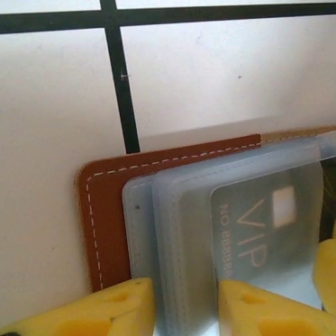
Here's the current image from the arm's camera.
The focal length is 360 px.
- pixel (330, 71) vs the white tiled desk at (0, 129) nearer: the white tiled desk at (0, 129)
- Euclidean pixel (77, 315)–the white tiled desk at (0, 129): 0.042 metres
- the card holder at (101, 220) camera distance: 0.089 metres
